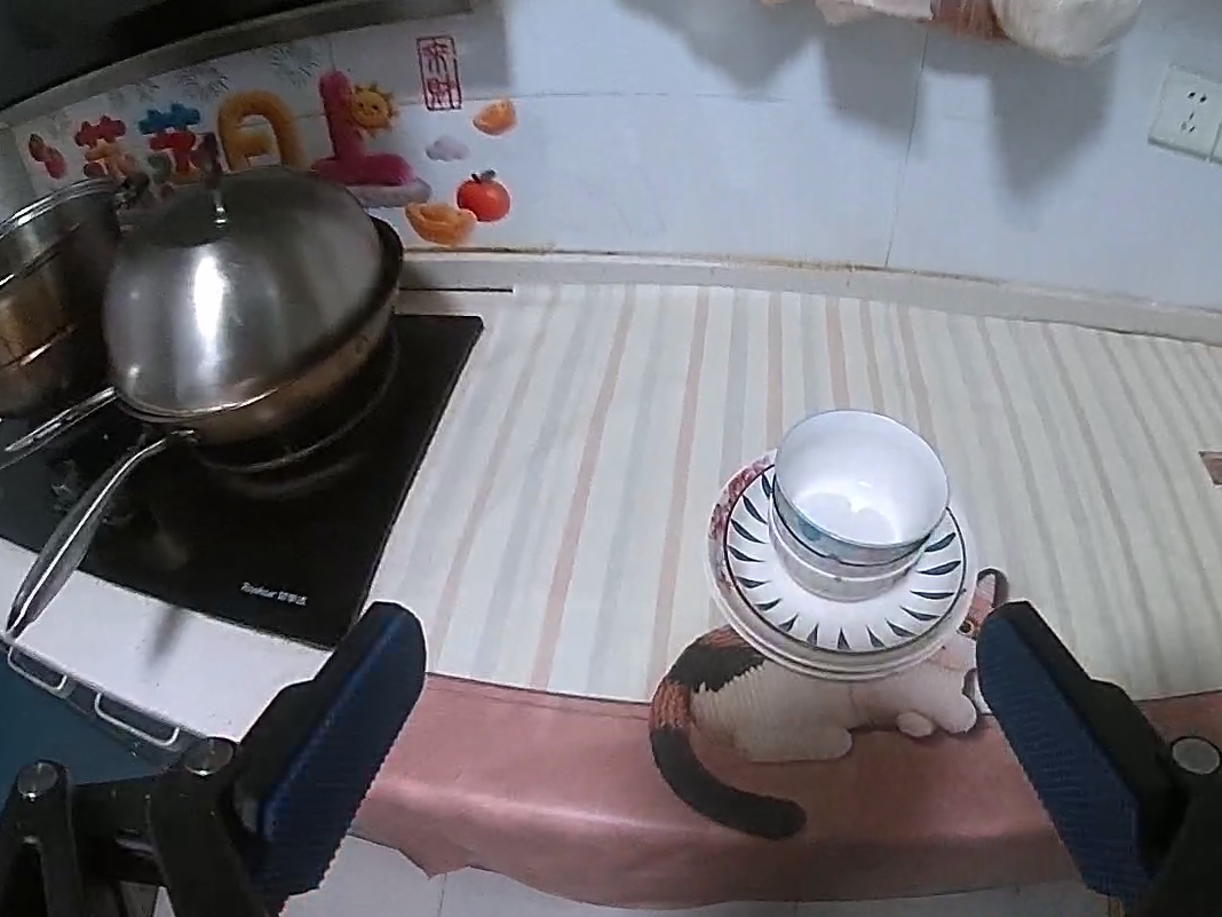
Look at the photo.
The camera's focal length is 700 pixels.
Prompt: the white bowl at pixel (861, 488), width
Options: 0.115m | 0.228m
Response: 0.115m

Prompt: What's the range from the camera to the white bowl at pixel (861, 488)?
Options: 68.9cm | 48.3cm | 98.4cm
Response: 48.3cm

